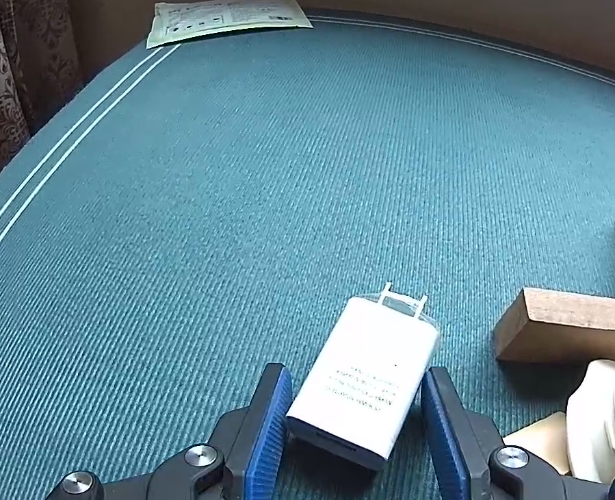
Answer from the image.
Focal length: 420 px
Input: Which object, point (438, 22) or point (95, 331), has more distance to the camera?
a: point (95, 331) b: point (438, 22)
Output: b
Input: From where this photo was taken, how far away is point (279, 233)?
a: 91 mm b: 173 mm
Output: b
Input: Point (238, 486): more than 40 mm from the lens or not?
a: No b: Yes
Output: b
